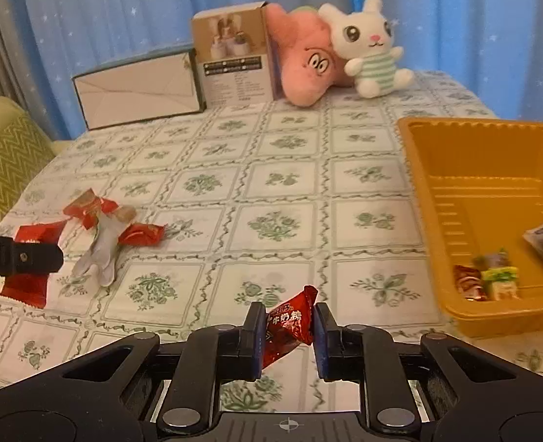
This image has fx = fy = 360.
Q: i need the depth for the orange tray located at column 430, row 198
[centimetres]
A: about 25.9 centimetres
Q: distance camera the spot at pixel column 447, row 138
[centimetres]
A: about 36.6 centimetres
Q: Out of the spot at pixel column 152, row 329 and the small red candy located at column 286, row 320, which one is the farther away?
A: the spot at pixel column 152, row 329
